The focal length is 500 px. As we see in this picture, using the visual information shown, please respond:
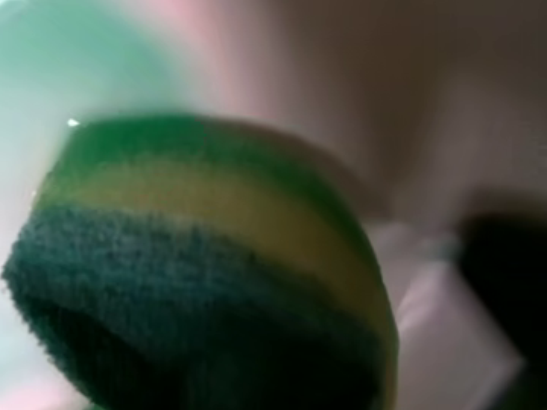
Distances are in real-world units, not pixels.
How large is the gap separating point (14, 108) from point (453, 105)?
0.070 metres

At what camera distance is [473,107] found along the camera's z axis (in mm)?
89

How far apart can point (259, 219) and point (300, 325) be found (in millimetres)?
19

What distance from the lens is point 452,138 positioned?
90 mm

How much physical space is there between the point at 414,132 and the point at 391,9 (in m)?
0.022

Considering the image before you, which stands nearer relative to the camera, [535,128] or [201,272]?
[201,272]

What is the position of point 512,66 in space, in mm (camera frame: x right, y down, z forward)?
(41, -24, 89)

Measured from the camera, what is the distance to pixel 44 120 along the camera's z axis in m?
0.067

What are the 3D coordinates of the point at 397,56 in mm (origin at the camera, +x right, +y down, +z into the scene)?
(19, -23, 77)

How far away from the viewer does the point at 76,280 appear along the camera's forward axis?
7.5 cm

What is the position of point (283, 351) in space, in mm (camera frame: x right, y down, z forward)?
(1, 23, 80)

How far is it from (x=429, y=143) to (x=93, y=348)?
0.068 m

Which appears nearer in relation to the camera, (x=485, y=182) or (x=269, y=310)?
(x=269, y=310)

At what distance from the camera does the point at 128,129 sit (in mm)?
71

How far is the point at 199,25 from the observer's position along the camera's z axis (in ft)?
0.214

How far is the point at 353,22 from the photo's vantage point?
7.1 centimetres

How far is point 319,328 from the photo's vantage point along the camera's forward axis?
0.082 meters

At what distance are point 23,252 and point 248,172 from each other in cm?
3.8

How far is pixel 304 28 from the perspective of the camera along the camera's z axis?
0.229 feet

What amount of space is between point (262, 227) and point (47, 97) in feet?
0.120
